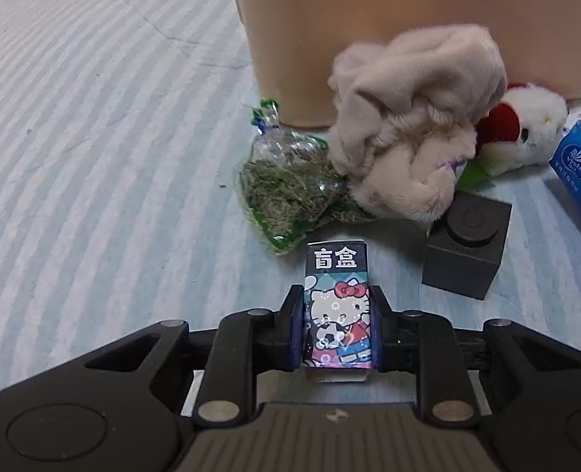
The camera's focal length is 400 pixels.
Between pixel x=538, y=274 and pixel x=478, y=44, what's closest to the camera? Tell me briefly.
The closer one is pixel x=478, y=44.
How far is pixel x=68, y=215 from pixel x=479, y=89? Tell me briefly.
approx 0.220 m
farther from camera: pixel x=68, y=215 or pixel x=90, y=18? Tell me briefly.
Pixel x=90, y=18 is the more distant one.
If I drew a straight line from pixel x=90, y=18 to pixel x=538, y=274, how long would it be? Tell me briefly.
I'd say 0.480 m.
